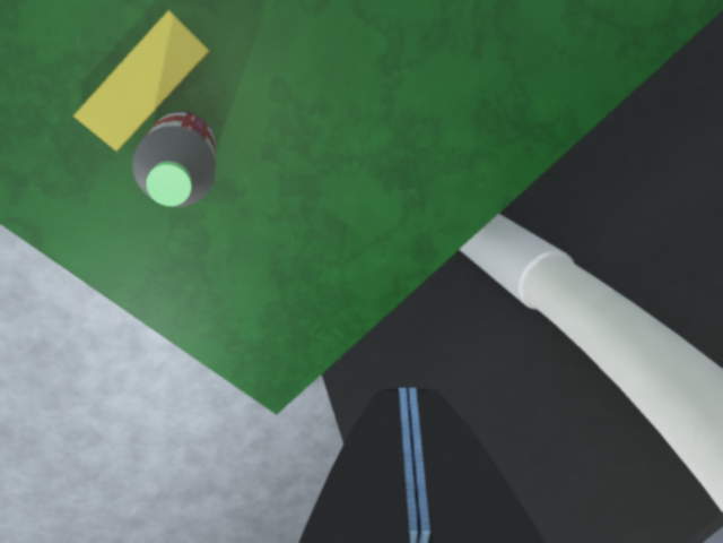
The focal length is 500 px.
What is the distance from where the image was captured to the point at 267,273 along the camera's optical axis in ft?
1.999

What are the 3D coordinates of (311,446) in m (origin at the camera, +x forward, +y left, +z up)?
(1.546, 0.155, -0.539)

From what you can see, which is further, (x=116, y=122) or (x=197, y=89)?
(x=197, y=89)

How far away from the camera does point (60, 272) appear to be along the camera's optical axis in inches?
45.34

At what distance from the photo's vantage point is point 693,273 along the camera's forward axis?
62.4 centimetres

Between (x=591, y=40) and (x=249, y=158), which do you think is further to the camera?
(x=591, y=40)

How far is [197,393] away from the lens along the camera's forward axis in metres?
1.369

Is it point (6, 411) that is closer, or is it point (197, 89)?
point (197, 89)

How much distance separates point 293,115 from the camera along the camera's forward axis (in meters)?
0.544

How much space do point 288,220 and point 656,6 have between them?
510mm

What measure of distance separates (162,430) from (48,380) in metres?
0.317

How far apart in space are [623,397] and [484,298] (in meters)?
0.302

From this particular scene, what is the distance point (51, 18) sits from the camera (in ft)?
1.499

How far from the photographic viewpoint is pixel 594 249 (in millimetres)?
756

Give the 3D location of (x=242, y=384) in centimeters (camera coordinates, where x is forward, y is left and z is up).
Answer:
(66.3, 15.8, -14.9)

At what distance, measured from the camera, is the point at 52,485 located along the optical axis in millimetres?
1369

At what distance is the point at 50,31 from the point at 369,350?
0.698 metres
